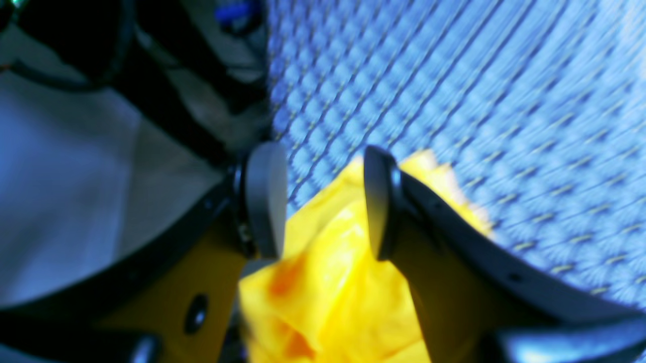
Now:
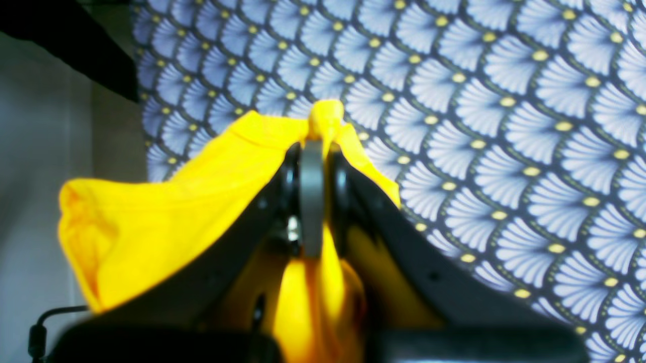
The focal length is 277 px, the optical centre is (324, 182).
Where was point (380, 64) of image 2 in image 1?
[453, 122]
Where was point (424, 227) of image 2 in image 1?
[492, 224]
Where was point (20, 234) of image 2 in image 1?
[47, 264]
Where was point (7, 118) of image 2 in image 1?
[58, 154]
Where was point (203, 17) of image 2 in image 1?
[324, 87]
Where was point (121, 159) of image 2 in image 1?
[152, 197]
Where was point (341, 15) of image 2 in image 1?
[424, 92]
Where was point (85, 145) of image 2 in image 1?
[119, 183]
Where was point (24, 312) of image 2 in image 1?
hidden
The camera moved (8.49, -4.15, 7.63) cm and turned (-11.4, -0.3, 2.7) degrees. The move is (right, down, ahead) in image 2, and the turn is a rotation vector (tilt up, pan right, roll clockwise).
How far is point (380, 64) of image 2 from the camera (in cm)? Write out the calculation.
In image 1: (453, 122)
Lens distortion: small
Corrected for the turn = (453, 122) rotated by (11.4, 0.3, -2.7) degrees = (459, 54)
Shift in x = 459 - 380 = 79 px
Pixels from centre = 459 - 324 = 135 px
Depth = (focal length * move right - pixels from centre * move ahead) / shift = (277 * 8.49 - 135 * 7.63) / 79 = (2351.73 - 1030.05) / 79 = 1321.68 / 79 = 16.7 cm
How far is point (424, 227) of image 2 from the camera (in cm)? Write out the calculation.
In image 1: (492, 224)
Lens distortion: small
Corrected for the turn = (492, 224) rotated by (11.4, 0.3, -2.7) degrees = (493, 161)
Shift in x = 493 - 424 = 69 px
Pixels from centre = 493 - 324 = 169 px
Depth = (focal length * move right - pixels from centre * move ahead) / shift = (277 * 8.49 - 169 * 7.63) / 69 = (2351.73 - 1289.47) / 69 = 1062.26 / 69 = 15.4 cm
